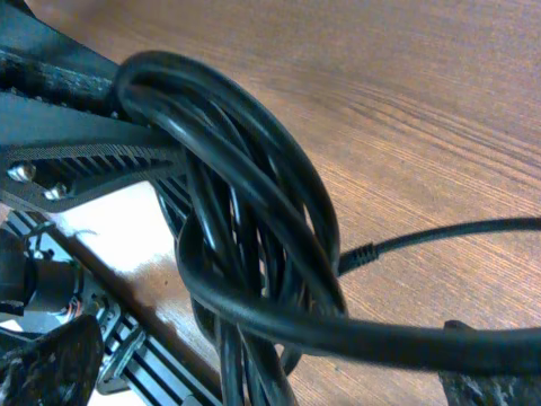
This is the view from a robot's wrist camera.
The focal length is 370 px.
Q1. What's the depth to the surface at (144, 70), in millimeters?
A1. 104

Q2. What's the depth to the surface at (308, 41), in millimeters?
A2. 457

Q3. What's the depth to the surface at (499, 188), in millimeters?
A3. 328

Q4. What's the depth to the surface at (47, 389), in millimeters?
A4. 72

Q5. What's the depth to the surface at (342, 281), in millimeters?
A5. 362

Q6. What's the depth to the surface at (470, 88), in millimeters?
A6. 362

